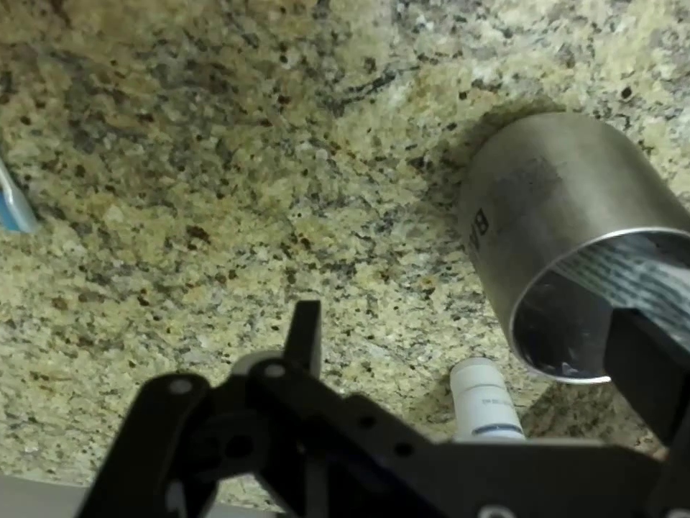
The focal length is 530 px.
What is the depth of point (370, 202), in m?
0.29
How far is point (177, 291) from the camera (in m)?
0.32
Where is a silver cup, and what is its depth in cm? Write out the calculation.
Pixel: (564, 189)
Endpoints: (491, 303), (659, 176)
Apparent size = √((659 - 491)² + (303 - 176)²) = 211 px
True size ≈ 8.8 cm
Distance = focal length · true size / apparent size = 530 · 8.8 / 211 = 22.1 cm
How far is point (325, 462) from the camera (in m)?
0.09
